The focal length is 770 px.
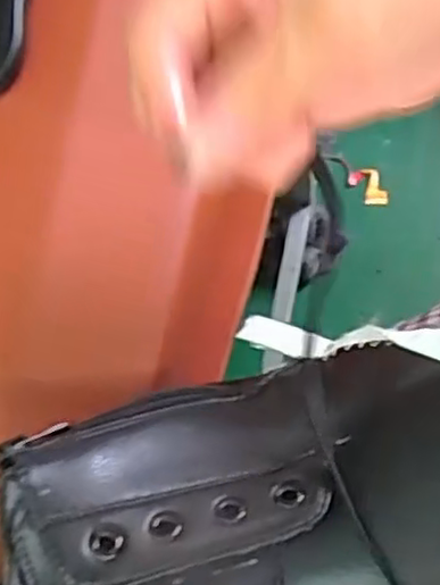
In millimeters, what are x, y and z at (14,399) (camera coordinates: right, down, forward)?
(-76, 40, 287)

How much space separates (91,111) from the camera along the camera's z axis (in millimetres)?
305

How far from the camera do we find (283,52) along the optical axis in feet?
0.656

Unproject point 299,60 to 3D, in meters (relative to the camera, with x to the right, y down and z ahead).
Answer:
(0.021, -0.059, 0.201)

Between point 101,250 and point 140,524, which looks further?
point 101,250

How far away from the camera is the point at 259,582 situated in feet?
0.799

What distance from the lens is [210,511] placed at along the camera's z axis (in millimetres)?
243

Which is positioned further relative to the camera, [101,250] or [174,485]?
[101,250]

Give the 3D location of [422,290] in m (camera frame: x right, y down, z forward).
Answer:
(0.289, -0.001, 1.084)

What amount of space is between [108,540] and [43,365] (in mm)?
83

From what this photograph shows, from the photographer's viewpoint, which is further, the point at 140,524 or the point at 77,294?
the point at 77,294

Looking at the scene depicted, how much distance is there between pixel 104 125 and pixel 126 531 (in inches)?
6.02

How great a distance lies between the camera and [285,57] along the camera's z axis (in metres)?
0.200

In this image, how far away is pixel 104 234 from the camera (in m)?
0.300

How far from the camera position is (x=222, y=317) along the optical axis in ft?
0.979

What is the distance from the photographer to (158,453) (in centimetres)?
25.7

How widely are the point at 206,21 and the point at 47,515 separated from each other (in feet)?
0.489

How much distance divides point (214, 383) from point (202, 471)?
1.89 inches

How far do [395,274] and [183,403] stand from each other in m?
0.840

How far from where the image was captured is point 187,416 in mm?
272
